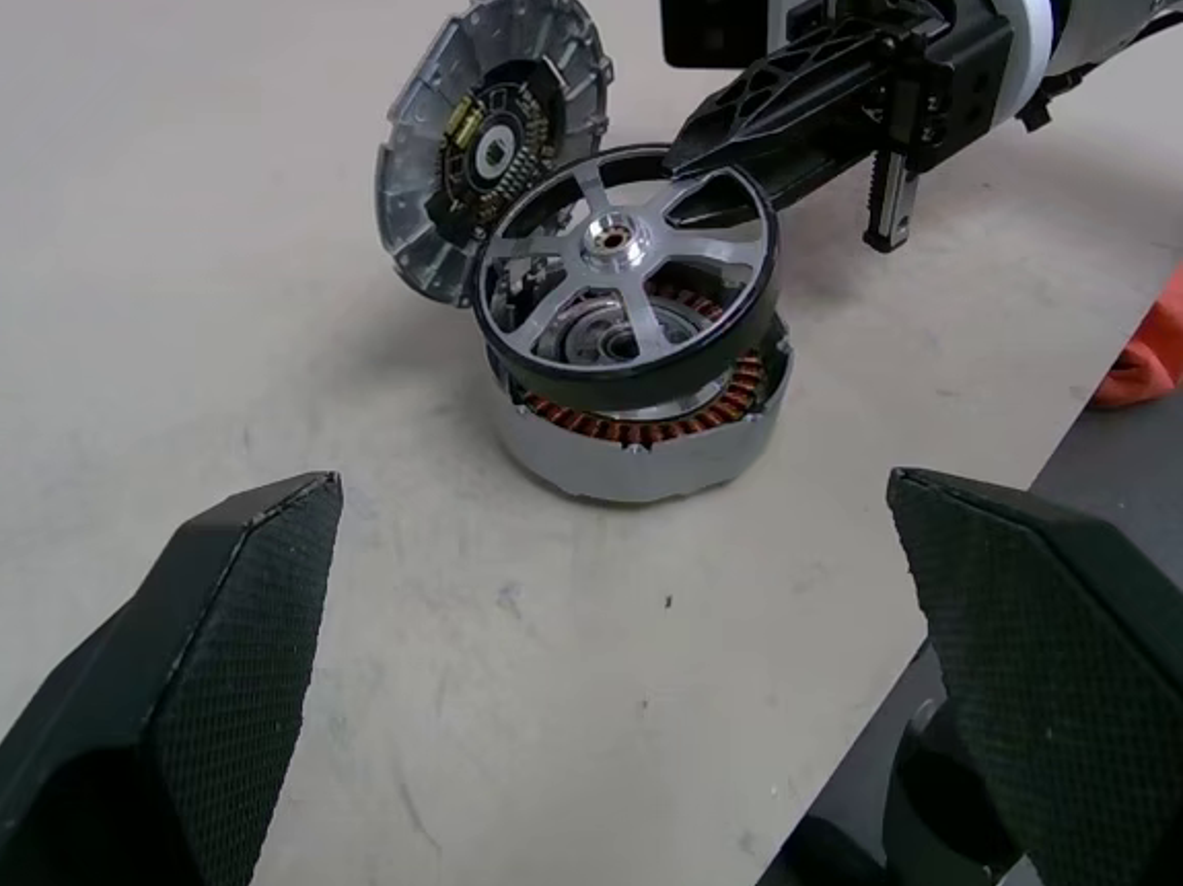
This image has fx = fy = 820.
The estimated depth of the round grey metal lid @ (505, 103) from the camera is 209 mm.
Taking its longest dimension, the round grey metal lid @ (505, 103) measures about 80 mm.
